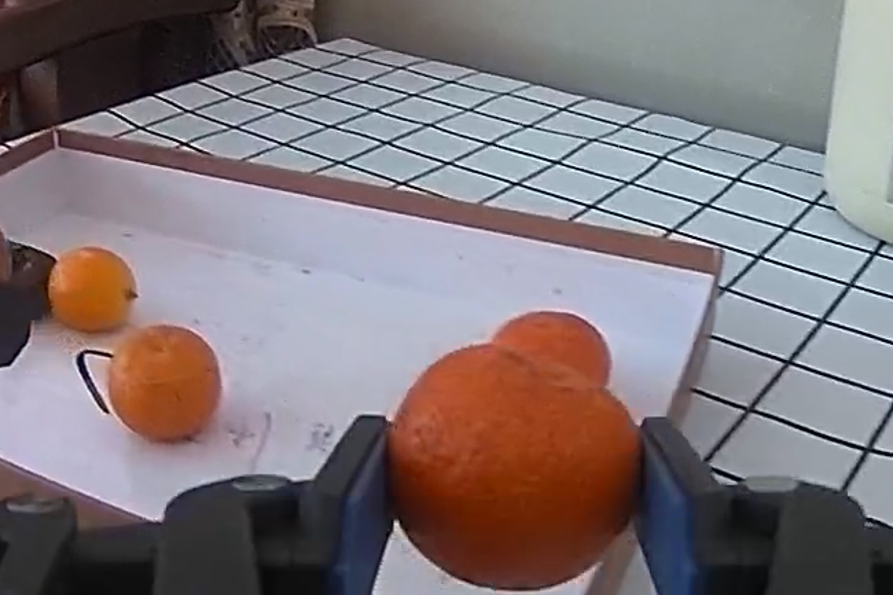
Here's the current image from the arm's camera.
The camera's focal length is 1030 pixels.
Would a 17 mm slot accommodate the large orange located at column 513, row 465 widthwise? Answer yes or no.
no
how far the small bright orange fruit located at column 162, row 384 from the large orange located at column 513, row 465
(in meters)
Straight line: 0.230 m.
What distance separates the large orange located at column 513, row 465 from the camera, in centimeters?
Close to 12.4 cm.
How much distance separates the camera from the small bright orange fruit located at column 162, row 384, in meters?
Roughly 0.321 m from the viewpoint.
